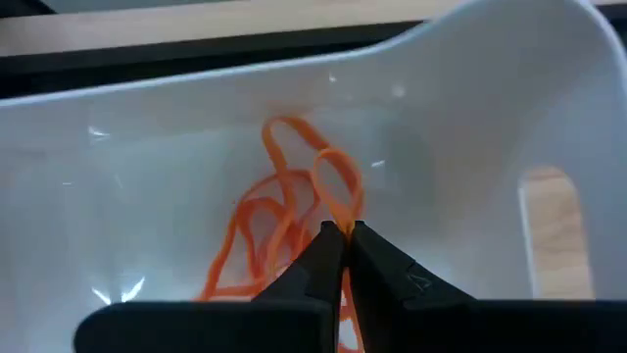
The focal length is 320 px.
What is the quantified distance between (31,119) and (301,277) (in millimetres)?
99

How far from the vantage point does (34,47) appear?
123 mm

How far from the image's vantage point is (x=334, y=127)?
140mm

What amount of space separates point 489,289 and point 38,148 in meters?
0.201

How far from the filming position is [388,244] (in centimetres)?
8.6

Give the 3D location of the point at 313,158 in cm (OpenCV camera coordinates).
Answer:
(-0.1, -0.9, 13.7)

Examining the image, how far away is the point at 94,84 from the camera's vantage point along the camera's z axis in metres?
0.117

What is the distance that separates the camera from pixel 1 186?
4.79 inches

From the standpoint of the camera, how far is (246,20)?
0.129 m

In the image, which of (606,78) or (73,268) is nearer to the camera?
(606,78)

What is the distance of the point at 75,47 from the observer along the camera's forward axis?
12.5 centimetres

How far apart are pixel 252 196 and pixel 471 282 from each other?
10.9 centimetres

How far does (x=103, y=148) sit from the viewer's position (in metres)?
0.127

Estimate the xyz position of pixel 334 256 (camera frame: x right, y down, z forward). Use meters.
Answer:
(0.005, 0.019, 0.078)

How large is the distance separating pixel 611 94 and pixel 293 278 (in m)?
0.077

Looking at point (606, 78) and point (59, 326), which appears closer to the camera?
point (606, 78)

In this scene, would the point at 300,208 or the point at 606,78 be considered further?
the point at 300,208
